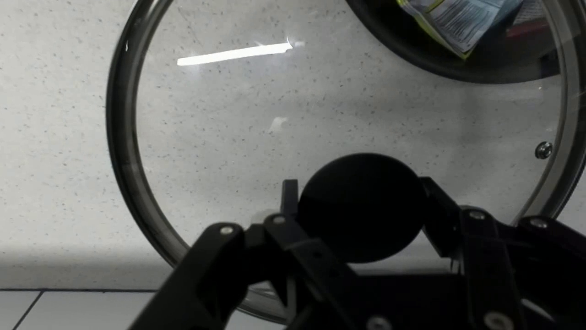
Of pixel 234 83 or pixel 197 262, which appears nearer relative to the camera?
pixel 197 262

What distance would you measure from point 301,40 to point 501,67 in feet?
0.503

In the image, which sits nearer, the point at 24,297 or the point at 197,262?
the point at 197,262

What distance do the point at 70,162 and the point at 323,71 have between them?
27.6 centimetres

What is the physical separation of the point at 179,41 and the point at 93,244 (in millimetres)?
282

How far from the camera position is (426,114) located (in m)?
0.318

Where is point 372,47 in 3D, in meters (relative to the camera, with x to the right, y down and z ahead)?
(0.066, -0.097, 0.286)

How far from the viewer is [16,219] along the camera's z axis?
1.272 feet

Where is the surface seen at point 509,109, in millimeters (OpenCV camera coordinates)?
(201, -49, 315)

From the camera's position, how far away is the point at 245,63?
0.294 metres

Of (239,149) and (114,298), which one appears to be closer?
(239,149)

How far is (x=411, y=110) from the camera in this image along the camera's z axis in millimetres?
317

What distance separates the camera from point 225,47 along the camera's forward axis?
11.28 inches

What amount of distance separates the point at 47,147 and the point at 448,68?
0.376m

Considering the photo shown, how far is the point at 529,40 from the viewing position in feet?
0.803

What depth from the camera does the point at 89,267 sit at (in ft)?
1.411

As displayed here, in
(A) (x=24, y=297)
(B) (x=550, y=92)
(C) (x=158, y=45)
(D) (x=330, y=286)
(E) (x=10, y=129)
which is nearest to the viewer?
(D) (x=330, y=286)

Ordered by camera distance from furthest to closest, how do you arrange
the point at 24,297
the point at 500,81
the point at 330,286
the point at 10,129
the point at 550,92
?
the point at 24,297
the point at 10,129
the point at 550,92
the point at 500,81
the point at 330,286

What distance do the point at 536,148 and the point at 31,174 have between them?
524mm

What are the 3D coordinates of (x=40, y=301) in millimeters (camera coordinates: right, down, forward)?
(-334, 184, 438)

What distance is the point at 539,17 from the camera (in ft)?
0.782

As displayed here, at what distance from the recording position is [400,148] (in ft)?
1.110

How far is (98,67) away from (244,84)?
128 mm
